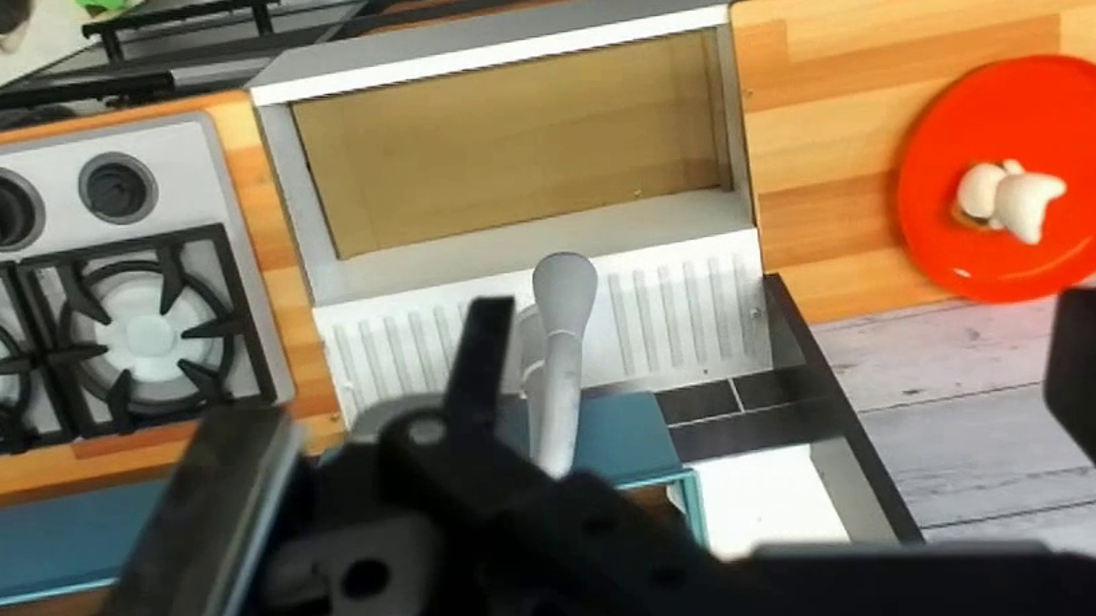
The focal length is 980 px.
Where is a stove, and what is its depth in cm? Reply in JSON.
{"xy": [30, 277], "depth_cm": 67.6}
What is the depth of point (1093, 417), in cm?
14.9
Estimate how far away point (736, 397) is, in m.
0.697
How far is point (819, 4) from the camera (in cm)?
64.2
